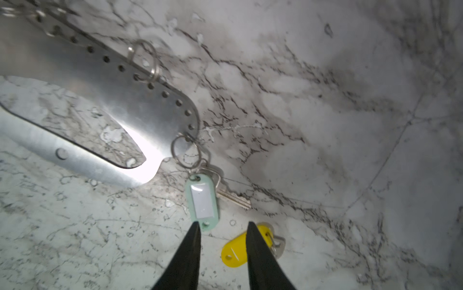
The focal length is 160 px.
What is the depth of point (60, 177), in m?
0.118
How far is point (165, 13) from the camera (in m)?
0.103
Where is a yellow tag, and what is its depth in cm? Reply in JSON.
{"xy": [234, 253], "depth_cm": 14.0}
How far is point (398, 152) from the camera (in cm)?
13.8
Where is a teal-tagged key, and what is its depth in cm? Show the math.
Location: (200, 186)
Opposite edges: (198, 173), (204, 231)
Apparent size = √((204 - 198)² + (231 - 173)²) = 58 px
Physical size ≈ 4.9 cm
Depth = focal length · physical size / apparent size = 160 · 4.9 / 58 = 13.5 cm
